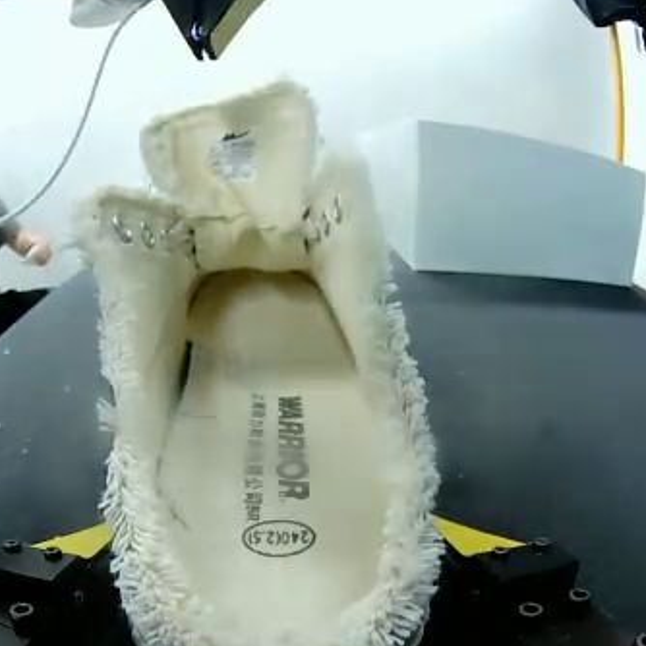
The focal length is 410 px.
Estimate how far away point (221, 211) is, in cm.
16.7
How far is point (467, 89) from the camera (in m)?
1.169
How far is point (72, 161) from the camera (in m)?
1.256
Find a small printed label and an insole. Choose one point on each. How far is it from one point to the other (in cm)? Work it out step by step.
Small printed label: at (271, 538), depth ≈ 9.7 cm
Insole: at (271, 467), depth ≈ 11.8 cm
Offset across the image ≈ 1.4 cm
Depth offset = 11.8 − 9.7 = 2.1 cm
Total distance = √(offset across the image² + depth offset²) = √(1.4² + 2.1²) = 2.5 cm
